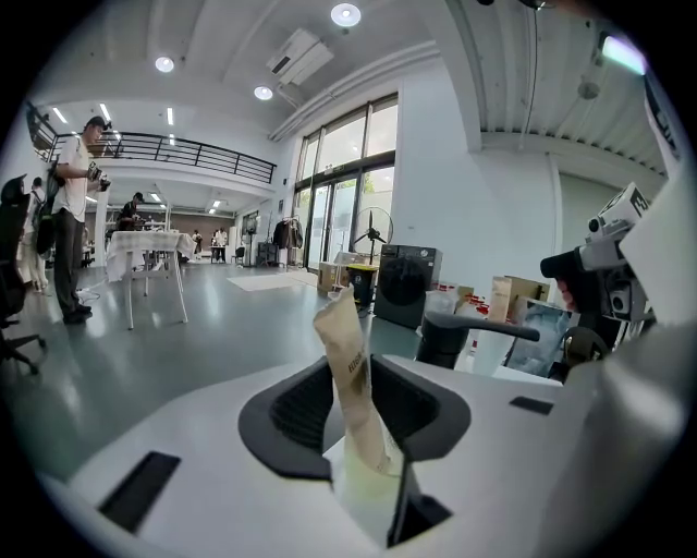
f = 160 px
Along the viewing direction, how far away is pixel (375,213)?
Answer: ~9.6 feet
Along the viewing direction, how far away is pixel (389,266)?
Answer: ~5.7 feet
Along the viewing direction, how far away is pixel (264,349)?
Answer: ~3.3 feet
Along the viewing direction, how far away is pixel (249,282)?
Answer: ~8.7 feet
Along the viewing direction, how far away is pixel (414,221)?
Answer: ~7.4 feet
Along the viewing direction, how far away is pixel (481,310)?
Answer: ~3.7 feet
